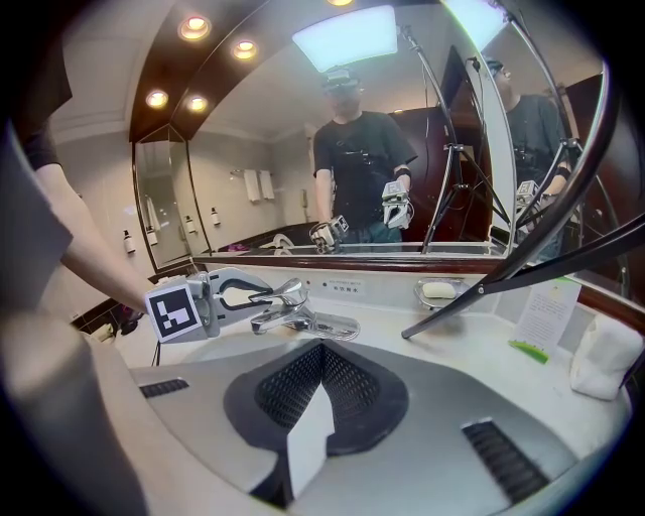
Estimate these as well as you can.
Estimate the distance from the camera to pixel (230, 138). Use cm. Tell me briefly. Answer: 123.3 centimeters, roughly.
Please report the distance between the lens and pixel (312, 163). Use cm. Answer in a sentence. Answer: It's roughly 165.4 centimeters from the lens.
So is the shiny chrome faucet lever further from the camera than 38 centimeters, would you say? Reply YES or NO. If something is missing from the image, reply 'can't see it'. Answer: NO
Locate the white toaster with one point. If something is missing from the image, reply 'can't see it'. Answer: can't see it
